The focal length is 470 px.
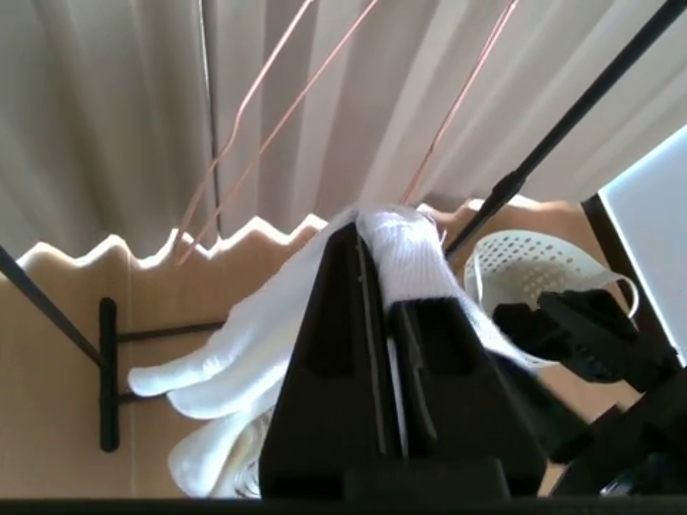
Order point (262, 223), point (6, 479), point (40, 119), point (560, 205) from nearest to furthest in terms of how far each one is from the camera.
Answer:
point (40, 119) → point (6, 479) → point (262, 223) → point (560, 205)

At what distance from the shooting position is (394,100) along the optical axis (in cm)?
103.3

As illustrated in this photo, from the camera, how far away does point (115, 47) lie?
2.607ft

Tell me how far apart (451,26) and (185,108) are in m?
0.553

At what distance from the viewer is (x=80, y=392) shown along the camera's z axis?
119.3 centimetres

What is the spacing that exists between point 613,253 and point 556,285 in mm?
465

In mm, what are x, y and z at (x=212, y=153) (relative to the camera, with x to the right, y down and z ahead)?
(-291, -231, 1030)

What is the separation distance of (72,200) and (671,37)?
145.0 centimetres

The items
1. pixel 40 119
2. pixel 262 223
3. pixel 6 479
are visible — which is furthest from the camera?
pixel 262 223

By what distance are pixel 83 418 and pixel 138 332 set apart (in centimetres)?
24.8

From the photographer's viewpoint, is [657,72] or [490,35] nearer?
[490,35]

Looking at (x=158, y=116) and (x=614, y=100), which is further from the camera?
(x=614, y=100)

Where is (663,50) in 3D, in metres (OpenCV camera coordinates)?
(0.743, -0.481, 1.083)

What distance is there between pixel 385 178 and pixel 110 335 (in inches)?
34.86

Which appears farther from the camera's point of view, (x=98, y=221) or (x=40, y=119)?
(x=98, y=221)

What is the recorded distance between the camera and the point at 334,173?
130.2 cm

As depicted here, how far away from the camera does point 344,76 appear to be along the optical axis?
1.005m

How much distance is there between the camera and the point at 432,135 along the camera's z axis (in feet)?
4.033

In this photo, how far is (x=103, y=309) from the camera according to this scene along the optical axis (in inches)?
50.08

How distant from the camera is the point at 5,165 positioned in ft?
3.195

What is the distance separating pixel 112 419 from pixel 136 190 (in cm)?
57.7

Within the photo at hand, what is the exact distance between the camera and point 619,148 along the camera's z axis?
1.467 m

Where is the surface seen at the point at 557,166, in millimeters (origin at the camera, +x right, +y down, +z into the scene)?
(685, -293, 1501)
